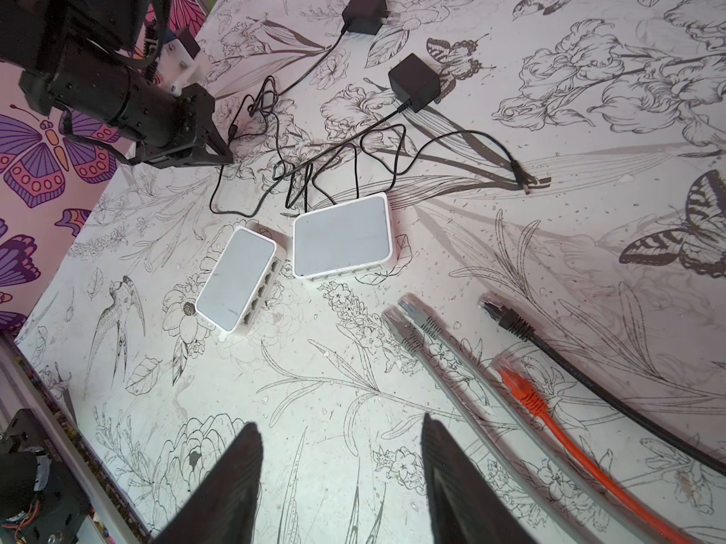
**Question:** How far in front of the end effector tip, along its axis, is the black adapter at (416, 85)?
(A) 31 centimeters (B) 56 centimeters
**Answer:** (A)

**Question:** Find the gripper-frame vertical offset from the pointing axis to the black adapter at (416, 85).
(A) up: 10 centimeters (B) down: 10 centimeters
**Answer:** (A)

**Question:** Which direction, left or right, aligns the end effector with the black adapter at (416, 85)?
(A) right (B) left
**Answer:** (A)

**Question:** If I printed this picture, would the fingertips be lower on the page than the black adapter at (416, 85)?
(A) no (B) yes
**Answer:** (B)

